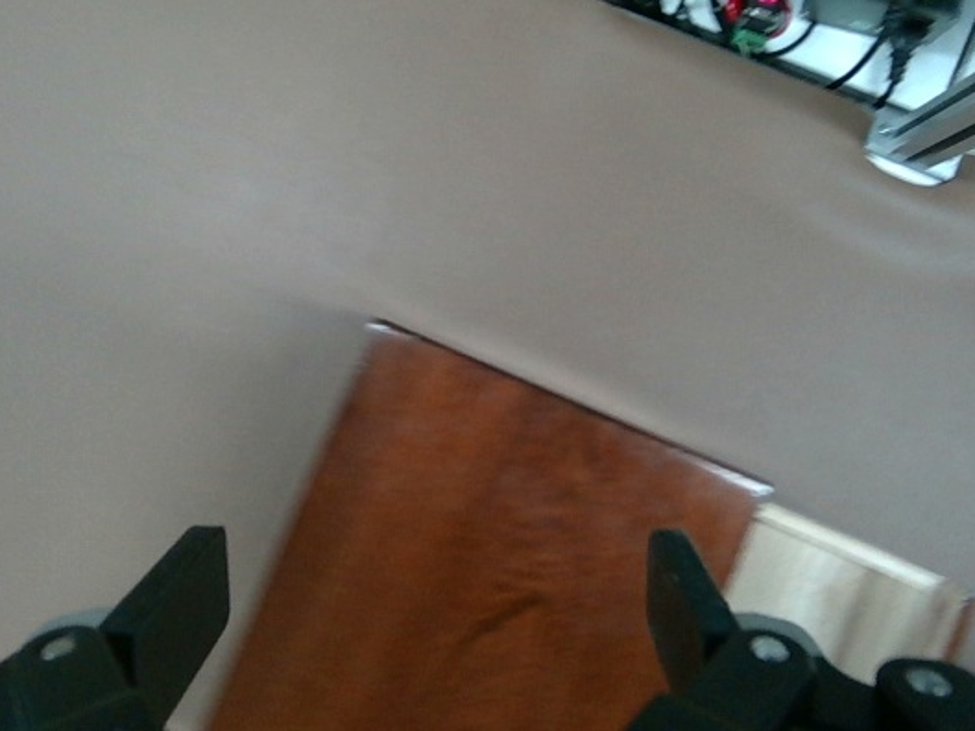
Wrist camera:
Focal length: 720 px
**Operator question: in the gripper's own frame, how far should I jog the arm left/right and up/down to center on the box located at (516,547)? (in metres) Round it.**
Move the gripper 0.03 meters to the right and 0.11 meters down.

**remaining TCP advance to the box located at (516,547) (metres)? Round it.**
0.25 meters from the fingertips.

